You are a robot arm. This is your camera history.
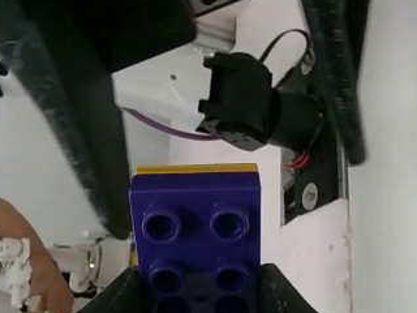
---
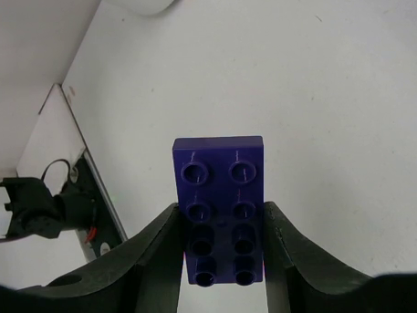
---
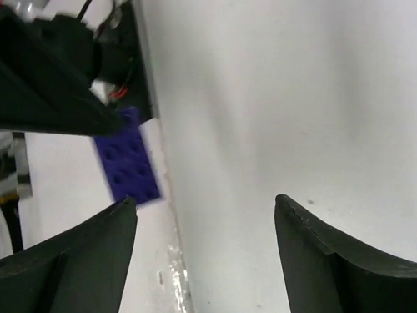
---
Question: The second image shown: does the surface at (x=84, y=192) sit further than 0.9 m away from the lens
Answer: Nope

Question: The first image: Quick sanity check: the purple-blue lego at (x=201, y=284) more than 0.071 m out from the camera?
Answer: Yep

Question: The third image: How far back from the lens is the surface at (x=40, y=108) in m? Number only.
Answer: 0.180

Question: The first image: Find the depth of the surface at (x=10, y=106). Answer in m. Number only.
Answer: 1.344

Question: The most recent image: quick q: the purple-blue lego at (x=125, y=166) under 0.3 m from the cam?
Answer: Yep

